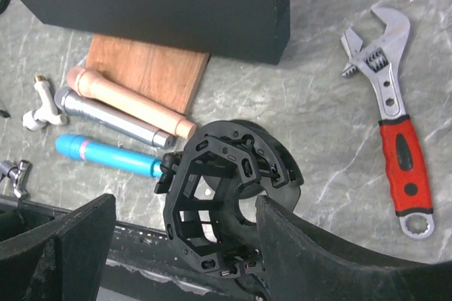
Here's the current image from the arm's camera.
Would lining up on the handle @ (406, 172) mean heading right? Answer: Yes
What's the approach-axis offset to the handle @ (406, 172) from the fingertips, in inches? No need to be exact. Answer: 4 inches
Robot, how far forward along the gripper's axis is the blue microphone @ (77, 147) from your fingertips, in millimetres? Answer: 253 millimetres
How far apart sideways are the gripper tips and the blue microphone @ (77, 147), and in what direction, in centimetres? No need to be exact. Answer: Left: 19 centimetres
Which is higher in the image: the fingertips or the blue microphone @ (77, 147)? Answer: The blue microphone @ (77, 147)
